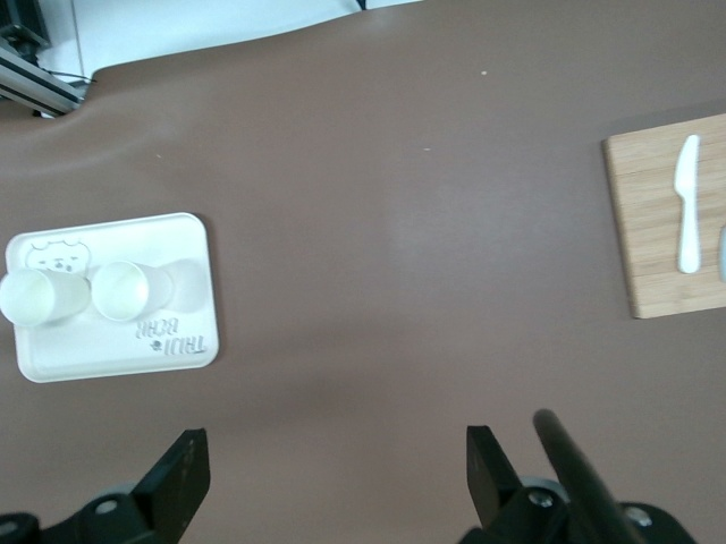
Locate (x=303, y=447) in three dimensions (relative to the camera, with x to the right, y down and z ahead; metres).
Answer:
(-0.087, 0.244, 0.615)

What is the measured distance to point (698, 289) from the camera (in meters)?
0.55

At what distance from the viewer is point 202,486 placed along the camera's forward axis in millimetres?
145

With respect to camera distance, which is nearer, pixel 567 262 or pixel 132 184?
pixel 567 262

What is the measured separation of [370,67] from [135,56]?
13.73 inches

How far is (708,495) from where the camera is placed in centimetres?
56.4

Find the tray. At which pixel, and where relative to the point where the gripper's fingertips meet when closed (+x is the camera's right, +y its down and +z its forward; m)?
[115,351], offset (-0.355, 0.054, 0.473)

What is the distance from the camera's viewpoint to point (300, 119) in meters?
0.61

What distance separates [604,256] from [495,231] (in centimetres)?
14.5

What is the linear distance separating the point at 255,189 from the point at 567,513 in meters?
0.58

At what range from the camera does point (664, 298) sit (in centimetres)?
55.4

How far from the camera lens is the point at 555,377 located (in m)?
0.58

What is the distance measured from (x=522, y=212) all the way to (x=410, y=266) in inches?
6.54

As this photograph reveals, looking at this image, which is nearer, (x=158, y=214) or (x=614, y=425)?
(x=614, y=425)

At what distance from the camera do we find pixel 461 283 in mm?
593

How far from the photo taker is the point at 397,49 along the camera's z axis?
59.9cm

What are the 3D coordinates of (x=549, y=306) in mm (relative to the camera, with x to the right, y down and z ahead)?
(245, 44, 582)
